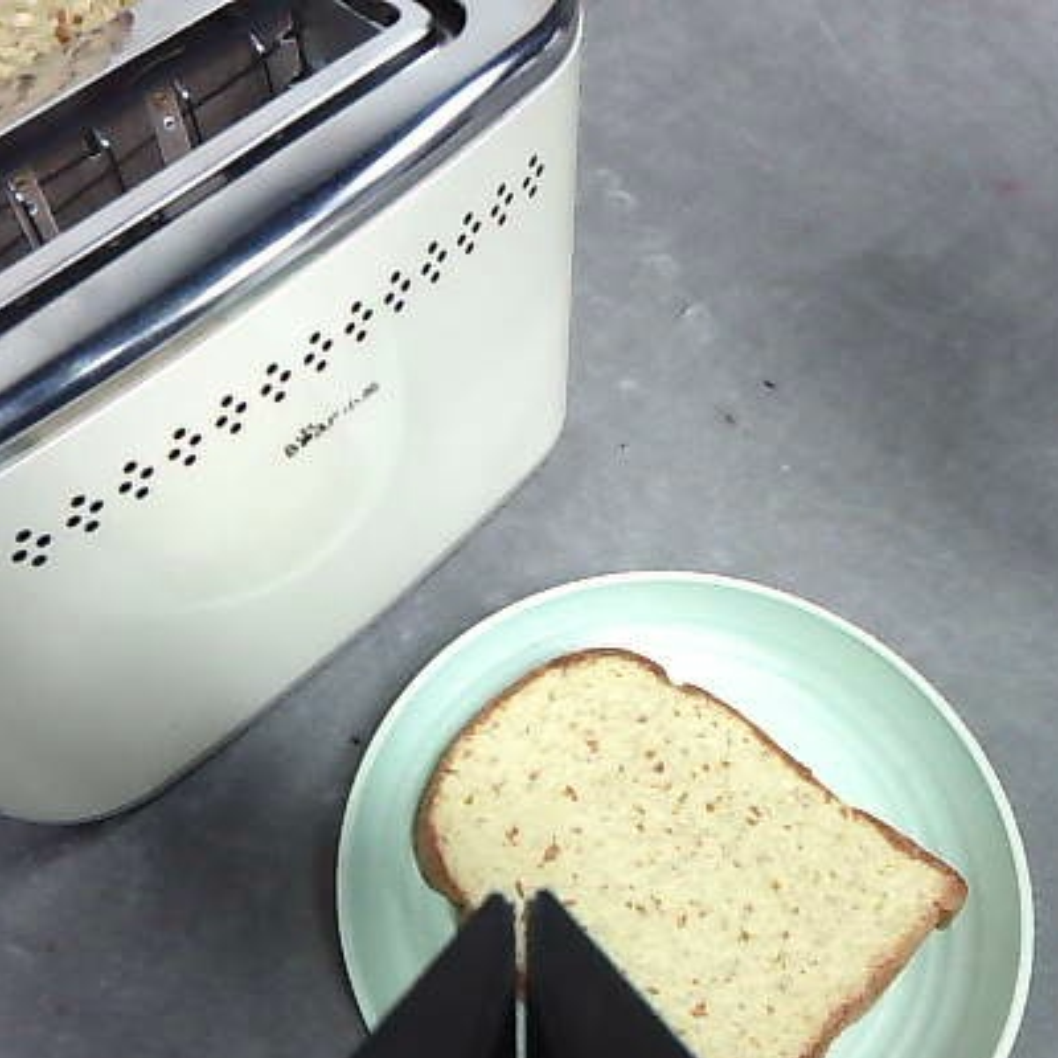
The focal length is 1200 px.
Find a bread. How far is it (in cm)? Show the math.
Pixel: (752, 900)
Opposite edges: (471, 722), (875, 999)
Span in pixels = sqrt((875 - 471)^2 + (999 - 722)^2) = 490 px
Actual span ≈ 14.1 cm
Distance from the camera = focal length * actual span / span in pixels = 1200 * 14.1 / 490 = 34.5 cm
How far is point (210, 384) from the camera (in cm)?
26.9
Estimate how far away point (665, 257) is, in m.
0.516
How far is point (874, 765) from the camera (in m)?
0.390
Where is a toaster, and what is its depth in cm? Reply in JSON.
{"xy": [88, 429], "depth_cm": 25.0}
